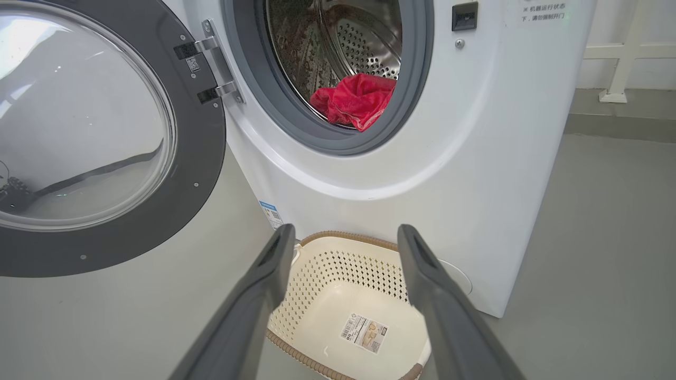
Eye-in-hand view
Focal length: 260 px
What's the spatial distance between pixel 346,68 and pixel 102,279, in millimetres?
roughly 1031 mm
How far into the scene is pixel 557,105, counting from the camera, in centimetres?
roughly 22.0 cm
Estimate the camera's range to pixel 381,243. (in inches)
roughly 19.1 in
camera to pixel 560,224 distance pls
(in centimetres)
roughly 59.3 cm
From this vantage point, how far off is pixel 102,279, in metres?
roughly 0.838 m
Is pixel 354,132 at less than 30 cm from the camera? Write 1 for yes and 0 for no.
0
